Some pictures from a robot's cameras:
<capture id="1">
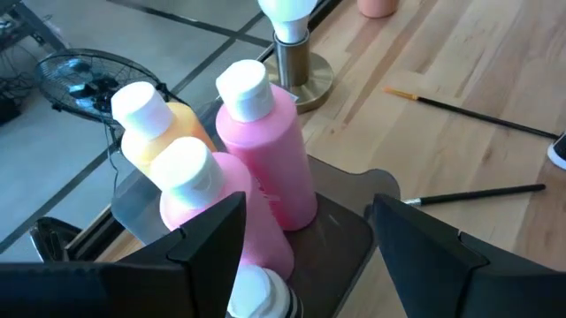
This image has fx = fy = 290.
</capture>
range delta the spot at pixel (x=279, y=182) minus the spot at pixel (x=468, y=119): -10.9 centimeters
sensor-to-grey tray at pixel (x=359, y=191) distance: 27.8 centimeters
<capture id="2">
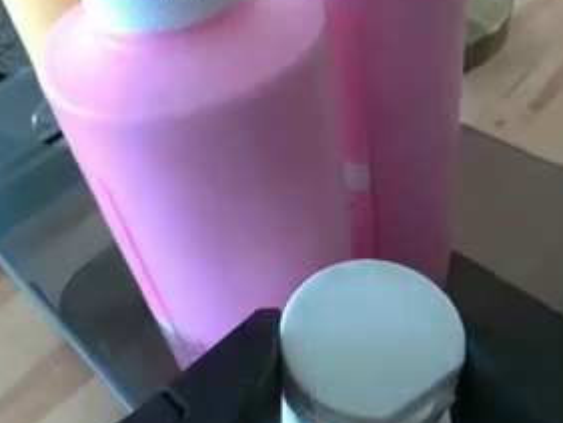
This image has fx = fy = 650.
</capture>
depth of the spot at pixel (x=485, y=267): 23.4 centimeters
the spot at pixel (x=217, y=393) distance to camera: 7.4 centimeters
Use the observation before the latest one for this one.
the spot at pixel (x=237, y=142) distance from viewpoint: 16.0 centimeters
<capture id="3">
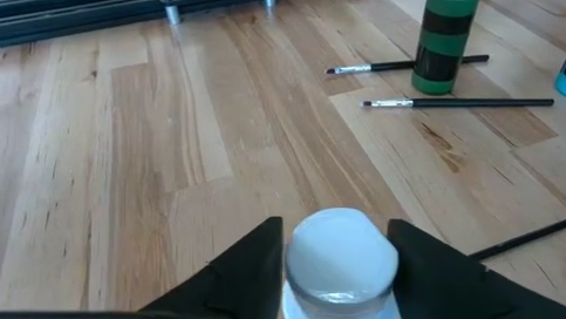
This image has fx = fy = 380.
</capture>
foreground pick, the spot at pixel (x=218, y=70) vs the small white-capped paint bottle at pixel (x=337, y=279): The small white-capped paint bottle at pixel (x=337, y=279)
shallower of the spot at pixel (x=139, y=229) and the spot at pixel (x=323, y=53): The spot at pixel (x=139, y=229)
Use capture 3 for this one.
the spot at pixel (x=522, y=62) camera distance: 31.6 centimeters
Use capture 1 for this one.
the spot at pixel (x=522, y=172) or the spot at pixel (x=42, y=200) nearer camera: The spot at pixel (x=522, y=172)
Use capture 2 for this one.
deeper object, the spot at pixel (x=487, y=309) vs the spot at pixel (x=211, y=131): The spot at pixel (x=487, y=309)
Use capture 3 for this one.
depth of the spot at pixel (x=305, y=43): 36.3 centimeters
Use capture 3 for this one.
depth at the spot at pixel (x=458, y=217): 21.0 centimeters
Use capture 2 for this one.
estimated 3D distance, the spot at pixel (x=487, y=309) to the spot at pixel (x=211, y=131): 15.1 centimeters
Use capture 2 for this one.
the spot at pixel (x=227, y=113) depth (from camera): 10.1 centimeters
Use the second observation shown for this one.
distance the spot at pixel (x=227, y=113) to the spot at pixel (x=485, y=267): 16.1 centimeters
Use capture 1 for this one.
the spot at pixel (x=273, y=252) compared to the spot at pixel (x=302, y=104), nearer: The spot at pixel (x=273, y=252)
